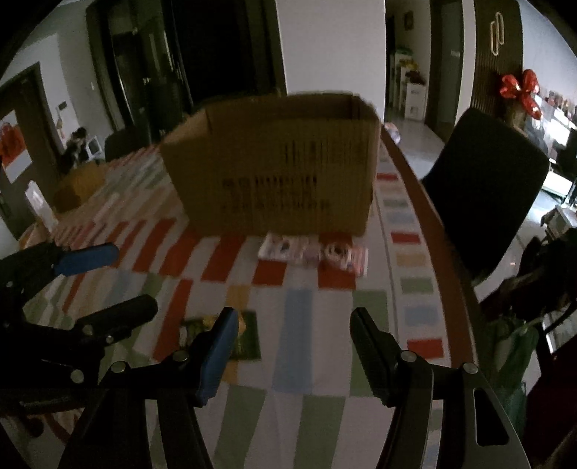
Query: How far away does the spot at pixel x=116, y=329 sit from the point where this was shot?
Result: 0.087 m
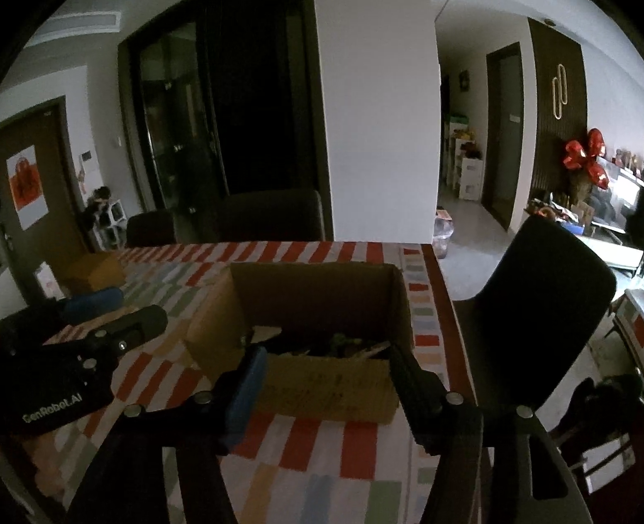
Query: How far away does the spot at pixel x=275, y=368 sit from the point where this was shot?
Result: 0.218 m
